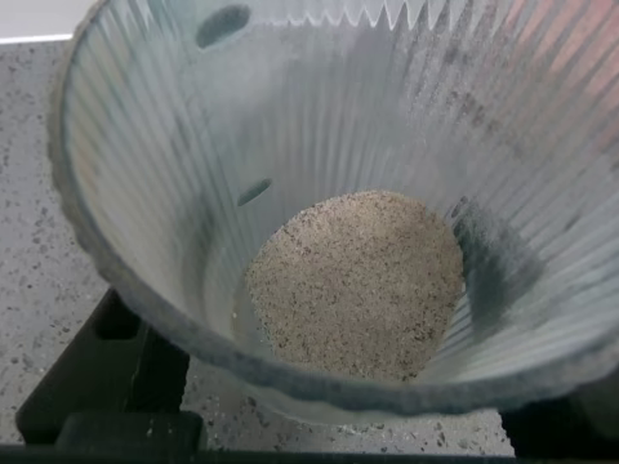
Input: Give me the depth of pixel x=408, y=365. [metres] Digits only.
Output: 0.191
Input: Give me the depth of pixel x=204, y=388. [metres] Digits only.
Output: 0.183
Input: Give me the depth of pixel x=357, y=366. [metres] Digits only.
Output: 0.190
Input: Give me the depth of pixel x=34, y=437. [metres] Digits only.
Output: 0.065
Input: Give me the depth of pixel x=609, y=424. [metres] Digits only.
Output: 0.070
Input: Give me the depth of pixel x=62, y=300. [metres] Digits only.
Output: 0.196
